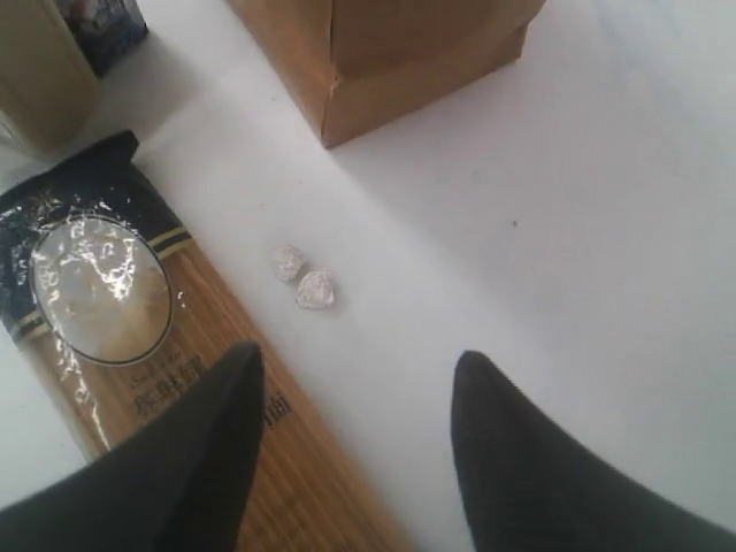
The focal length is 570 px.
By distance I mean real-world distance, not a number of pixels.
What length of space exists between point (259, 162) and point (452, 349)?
148mm

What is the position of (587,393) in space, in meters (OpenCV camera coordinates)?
(0.111, 0.073, 0.289)

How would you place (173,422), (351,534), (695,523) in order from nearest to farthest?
(695,523)
(173,422)
(351,534)

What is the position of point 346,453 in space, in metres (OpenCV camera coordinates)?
(-0.010, 0.095, 0.265)

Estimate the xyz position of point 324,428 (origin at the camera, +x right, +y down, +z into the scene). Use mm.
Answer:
(-19, 81, 257)

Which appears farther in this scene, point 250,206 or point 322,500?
point 250,206

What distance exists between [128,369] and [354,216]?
0.137 meters

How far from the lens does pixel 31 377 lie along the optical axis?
265mm

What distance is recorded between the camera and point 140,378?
0.249 meters

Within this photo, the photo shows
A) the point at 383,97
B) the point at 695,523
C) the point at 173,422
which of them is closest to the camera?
the point at 695,523

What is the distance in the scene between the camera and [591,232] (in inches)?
12.71

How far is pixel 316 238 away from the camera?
0.308m

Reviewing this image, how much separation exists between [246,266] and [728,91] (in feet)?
1.067

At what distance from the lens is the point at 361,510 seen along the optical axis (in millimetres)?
244

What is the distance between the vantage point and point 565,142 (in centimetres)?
34.3

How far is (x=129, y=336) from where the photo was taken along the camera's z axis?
25.6 cm

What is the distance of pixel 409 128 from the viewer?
337 mm

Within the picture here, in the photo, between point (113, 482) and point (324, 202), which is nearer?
point (113, 482)

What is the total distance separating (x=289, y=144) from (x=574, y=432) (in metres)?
0.216

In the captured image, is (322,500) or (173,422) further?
(322,500)

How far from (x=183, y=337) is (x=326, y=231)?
3.65 inches

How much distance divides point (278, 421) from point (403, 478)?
0.067 metres

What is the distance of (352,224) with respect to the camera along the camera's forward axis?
1.026 ft
